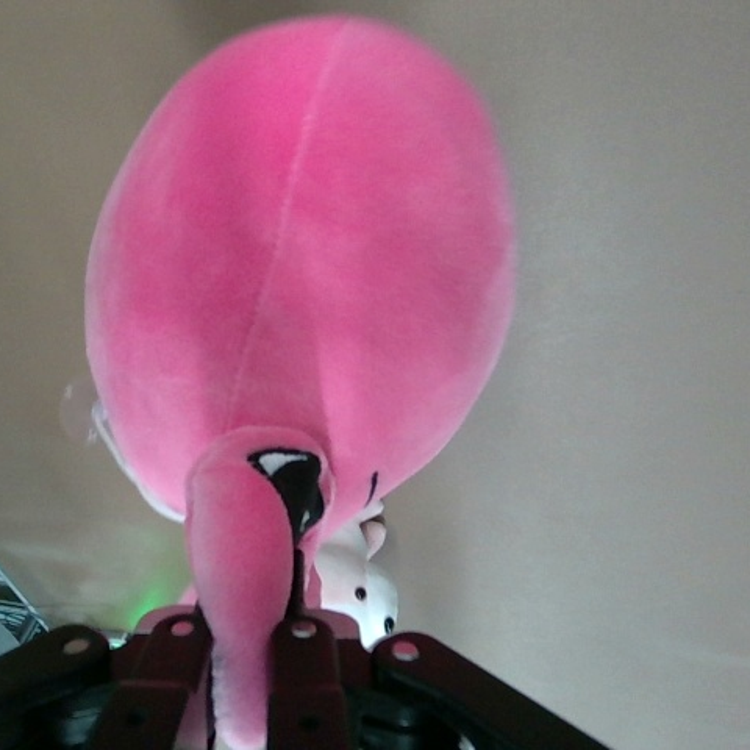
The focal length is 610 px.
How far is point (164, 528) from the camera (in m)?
0.790
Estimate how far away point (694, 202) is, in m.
0.371
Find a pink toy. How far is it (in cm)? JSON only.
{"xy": [307, 266], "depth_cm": 16.1}
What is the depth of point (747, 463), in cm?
49.7
